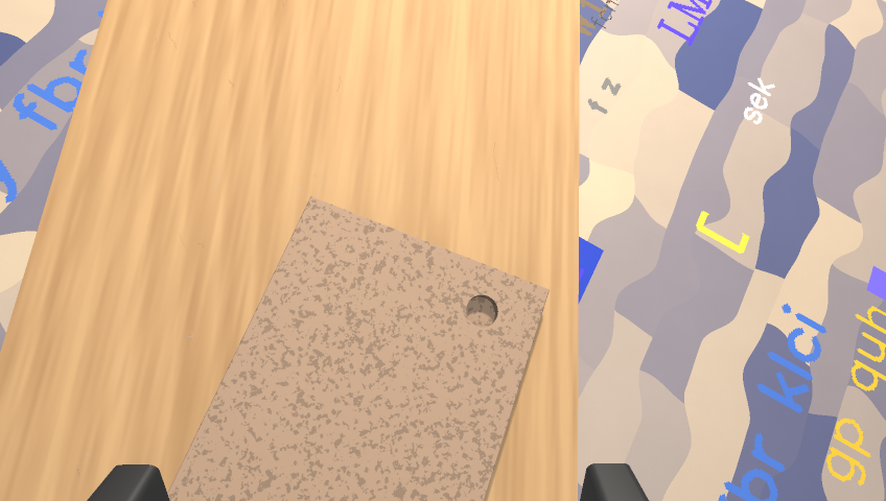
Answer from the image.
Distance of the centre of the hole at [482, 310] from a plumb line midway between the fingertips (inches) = 3in
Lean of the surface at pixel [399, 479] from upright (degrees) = 90 degrees
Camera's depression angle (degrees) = 74 degrees
